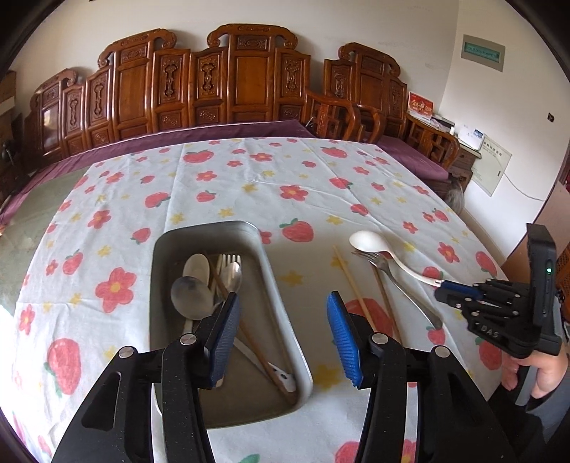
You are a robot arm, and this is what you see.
Nearer to camera: pixel (453, 199), or the white spoon at pixel (198, 265)?
white spoon at pixel (198, 265)
If you stretched a string from the white spoon at pixel (198, 265) straight to the grey metal tray at pixel (162, 249), how long would it be? In mm, please. Number only.
46
Tell me how far into the scene the metal spoon at pixel (189, 297) sits, measured from the camera. In mm, please. Number only.
206
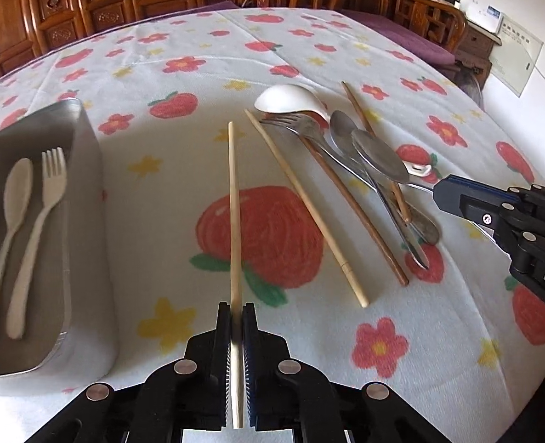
Nearer to camera: the metal fork at pixel (297, 124), or the steel tray at pixel (90, 228)?
steel tray
If you stretched a string from the pale bamboo chopstick at pixel (234, 205) straight to the metal fork at pixel (297, 124), how long would it be? In mm, please. Number only.
92
Tell me how far into the scene the dark wooden chopstick at pixel (368, 225) sits, measured from the camera. In mm, please. Number only.
183
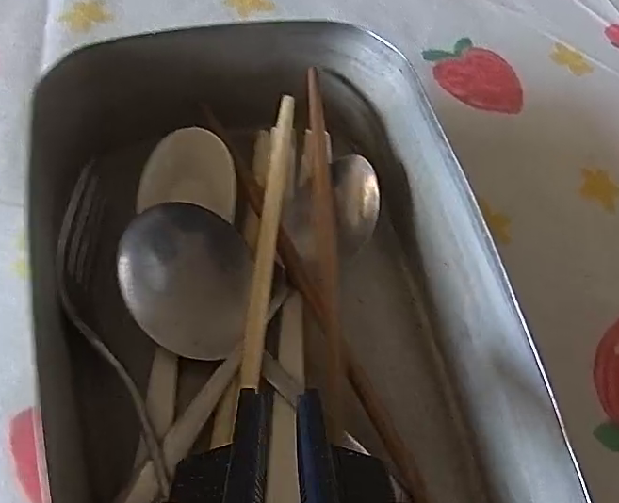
Nearer to camera: pixel (343, 70), or the steel tray at pixel (480, 235)?
steel tray at pixel (480, 235)
If you stretched a string from the steel tray at pixel (480, 235) straight to pixel (120, 157), how long would it be? In mm, please. Number only.
127
Tell me how far into the scene the brown chopstick at pixel (325, 207) sits, measured from the camera. In mm, please. Number only.
186
